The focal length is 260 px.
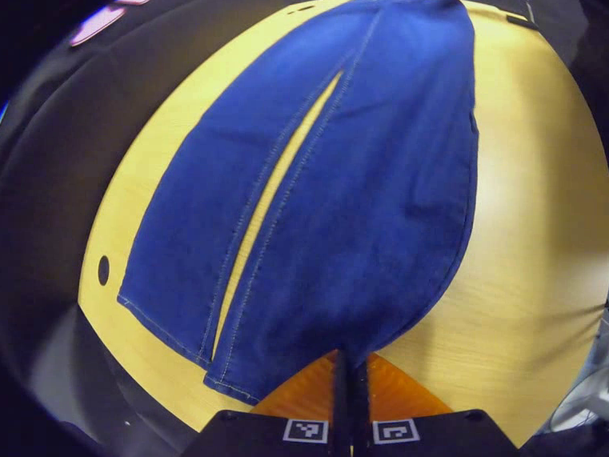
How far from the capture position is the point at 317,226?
171 millimetres

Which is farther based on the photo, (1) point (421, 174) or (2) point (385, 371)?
(1) point (421, 174)

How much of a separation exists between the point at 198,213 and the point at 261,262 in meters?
0.078

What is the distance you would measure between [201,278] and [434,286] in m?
0.171

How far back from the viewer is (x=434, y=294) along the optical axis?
13.7cm

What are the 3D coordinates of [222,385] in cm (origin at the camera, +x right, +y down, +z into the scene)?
(-7.1, 13.4, 15.7)

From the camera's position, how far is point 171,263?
0.202m

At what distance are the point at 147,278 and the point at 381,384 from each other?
216 millimetres

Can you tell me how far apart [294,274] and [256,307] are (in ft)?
0.128

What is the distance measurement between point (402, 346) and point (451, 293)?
50 mm

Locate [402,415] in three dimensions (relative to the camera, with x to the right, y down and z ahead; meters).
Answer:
(0.032, 0.079, 0.065)

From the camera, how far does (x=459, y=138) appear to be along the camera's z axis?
15.3cm

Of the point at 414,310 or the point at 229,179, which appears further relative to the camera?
the point at 229,179

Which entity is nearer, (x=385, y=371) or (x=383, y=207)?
(x=385, y=371)

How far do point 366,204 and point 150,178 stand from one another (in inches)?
9.00

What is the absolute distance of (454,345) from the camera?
129mm

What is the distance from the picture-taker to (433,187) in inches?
5.93

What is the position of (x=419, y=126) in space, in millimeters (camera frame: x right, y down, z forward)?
(82, -88, 163)

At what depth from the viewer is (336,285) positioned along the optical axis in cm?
15.6

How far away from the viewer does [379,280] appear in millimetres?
149

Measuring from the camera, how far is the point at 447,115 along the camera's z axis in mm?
159
